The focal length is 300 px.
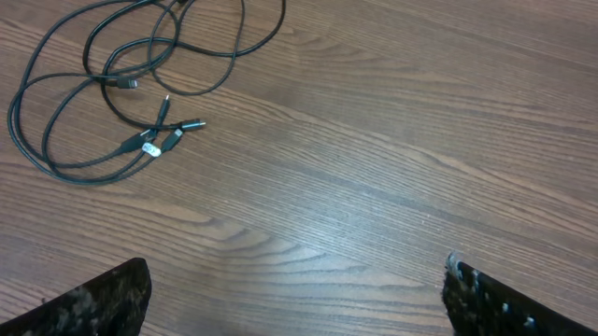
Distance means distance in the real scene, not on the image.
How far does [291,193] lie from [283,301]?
119 millimetres

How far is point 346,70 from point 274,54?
0.101 metres

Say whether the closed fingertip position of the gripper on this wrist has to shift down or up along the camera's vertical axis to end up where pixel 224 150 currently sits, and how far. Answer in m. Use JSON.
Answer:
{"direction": "up", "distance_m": 0.055}

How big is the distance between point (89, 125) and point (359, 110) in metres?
0.336

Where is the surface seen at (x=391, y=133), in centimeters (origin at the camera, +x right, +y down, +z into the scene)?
(12.0, -4.6, 39.6)

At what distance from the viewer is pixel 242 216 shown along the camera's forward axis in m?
0.348

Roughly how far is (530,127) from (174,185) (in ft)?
1.563

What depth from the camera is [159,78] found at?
0.390 meters

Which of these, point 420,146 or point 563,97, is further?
point 563,97

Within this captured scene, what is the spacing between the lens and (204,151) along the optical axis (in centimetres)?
36.6

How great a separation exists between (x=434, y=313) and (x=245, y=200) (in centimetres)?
24.7

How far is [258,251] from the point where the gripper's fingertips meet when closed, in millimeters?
254

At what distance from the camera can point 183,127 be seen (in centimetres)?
36.6

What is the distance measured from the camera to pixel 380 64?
0.427 m

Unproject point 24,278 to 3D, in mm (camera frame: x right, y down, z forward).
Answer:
(-283, 113, 309)

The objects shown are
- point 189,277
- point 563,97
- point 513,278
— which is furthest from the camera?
point 563,97

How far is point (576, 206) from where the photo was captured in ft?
1.272

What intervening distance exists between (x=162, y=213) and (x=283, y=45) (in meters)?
0.271

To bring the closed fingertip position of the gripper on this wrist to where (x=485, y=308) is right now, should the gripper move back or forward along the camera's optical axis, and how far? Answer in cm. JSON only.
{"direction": "back", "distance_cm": 2.1}

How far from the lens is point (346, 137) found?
1.274ft

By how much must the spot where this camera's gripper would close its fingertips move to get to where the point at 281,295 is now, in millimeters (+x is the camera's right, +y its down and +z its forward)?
(-19, 103, 231)

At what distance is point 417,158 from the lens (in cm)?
38.9

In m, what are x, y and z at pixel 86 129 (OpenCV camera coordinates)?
(-0.257, -0.047, 0.362)

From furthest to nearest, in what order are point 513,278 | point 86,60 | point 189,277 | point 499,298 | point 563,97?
point 563,97 > point 86,60 > point 513,278 > point 189,277 > point 499,298

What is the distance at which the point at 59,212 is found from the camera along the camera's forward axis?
33.1 centimetres

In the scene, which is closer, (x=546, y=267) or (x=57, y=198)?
(x=57, y=198)

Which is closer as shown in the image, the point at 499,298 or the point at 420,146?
the point at 499,298
